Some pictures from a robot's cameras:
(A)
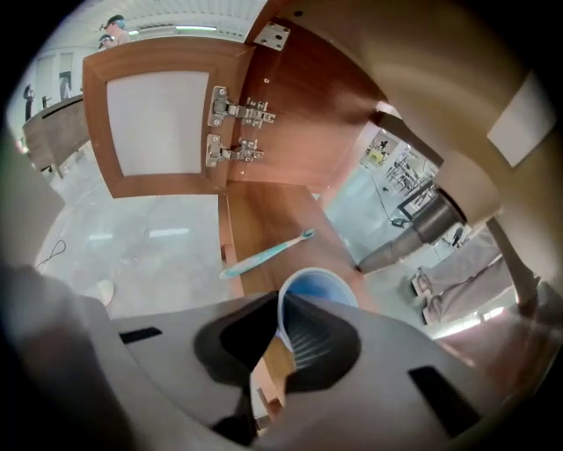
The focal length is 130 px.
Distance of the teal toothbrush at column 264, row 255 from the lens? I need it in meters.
approx. 0.195 metres
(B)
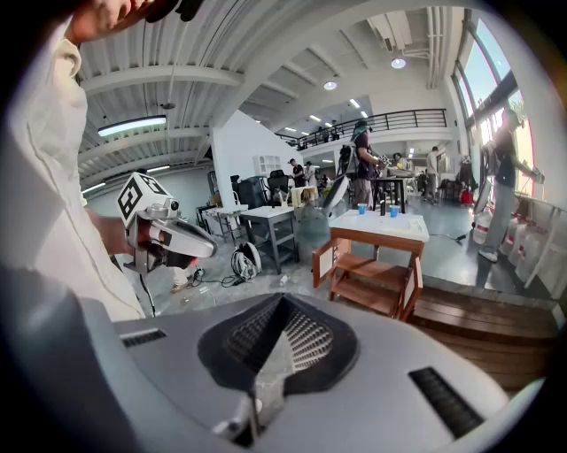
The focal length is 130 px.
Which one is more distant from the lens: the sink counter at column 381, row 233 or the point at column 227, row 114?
the point at column 227, row 114
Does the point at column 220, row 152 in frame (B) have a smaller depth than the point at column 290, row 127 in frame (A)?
no
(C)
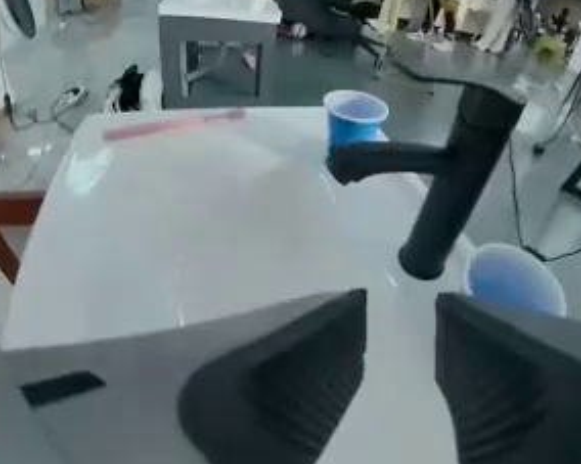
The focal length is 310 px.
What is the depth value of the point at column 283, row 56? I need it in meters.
approx. 2.037 metres
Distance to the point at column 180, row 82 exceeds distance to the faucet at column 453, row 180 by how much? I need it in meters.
approx. 0.848 metres
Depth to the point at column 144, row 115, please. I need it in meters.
approx. 0.407 metres
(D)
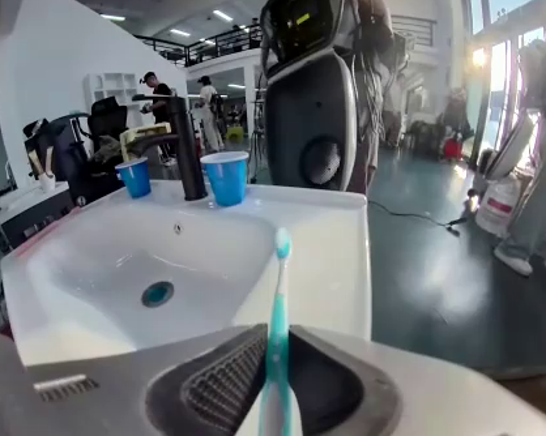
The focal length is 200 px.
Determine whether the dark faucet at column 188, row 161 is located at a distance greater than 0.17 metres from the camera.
yes
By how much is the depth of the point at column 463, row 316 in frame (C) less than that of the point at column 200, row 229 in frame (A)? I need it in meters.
0.524 metres
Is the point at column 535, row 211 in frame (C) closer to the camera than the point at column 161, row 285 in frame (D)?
no
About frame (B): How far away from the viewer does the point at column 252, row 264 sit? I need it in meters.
approx. 1.531 metres
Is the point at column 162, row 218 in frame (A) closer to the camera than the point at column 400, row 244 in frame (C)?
no
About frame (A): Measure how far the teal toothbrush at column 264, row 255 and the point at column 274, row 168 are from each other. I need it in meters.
approx. 0.207 metres
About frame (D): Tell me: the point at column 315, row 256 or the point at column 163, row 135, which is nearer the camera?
the point at column 315, row 256
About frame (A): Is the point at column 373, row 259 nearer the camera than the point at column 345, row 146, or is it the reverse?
the point at column 373, row 259
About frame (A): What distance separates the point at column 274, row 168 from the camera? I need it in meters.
approx. 0.299 metres
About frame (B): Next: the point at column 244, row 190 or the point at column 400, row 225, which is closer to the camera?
the point at column 400, row 225
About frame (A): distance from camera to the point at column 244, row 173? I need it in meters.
approx. 0.282 metres
